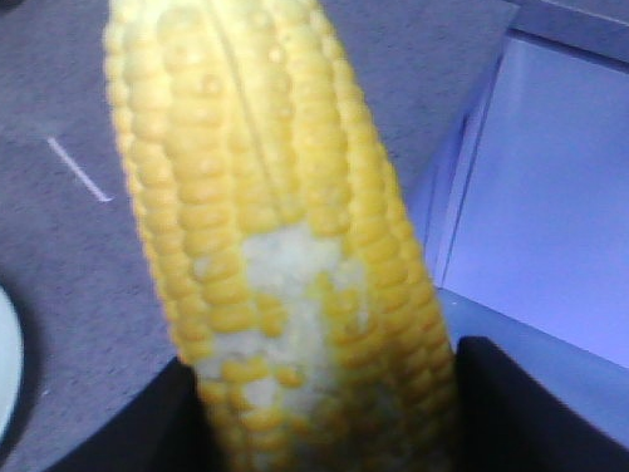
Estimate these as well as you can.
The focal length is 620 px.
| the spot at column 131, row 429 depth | 8.7 cm |
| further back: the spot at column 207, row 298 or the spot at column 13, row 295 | The spot at column 13, row 295 |
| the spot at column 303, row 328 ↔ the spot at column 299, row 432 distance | 1.6 cm |
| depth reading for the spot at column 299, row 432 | 9.5 cm |
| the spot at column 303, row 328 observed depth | 9.3 cm |
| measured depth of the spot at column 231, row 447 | 9.9 cm |
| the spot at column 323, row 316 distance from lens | 9.3 cm |
